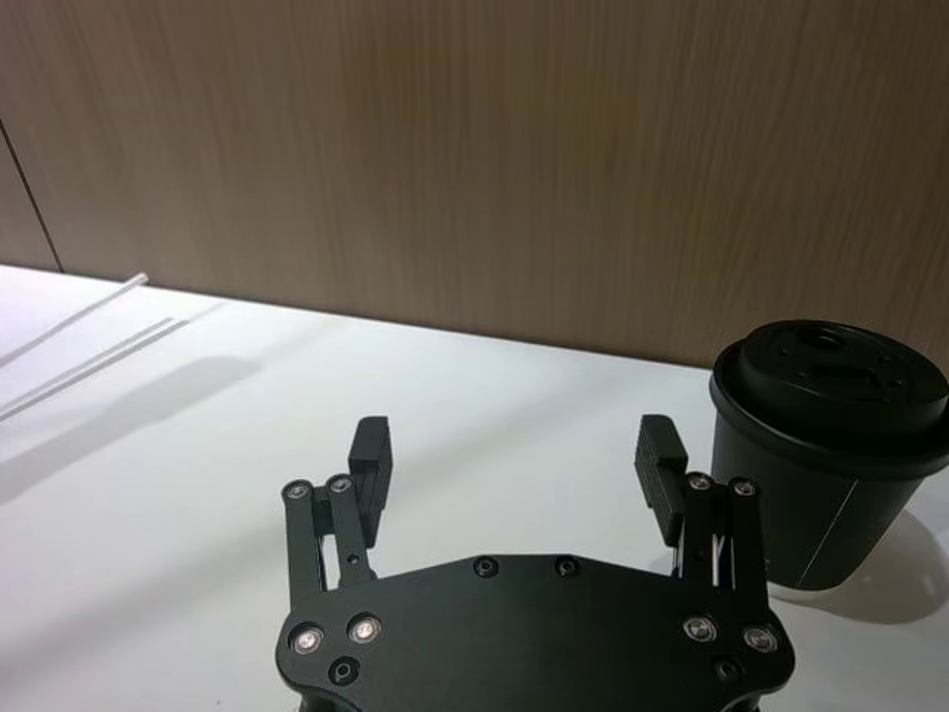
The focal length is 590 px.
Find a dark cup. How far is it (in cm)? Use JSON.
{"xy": [823, 447], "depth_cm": 19.9}
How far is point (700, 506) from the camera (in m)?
0.149
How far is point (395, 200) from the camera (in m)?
0.428
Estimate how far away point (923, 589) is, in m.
0.264
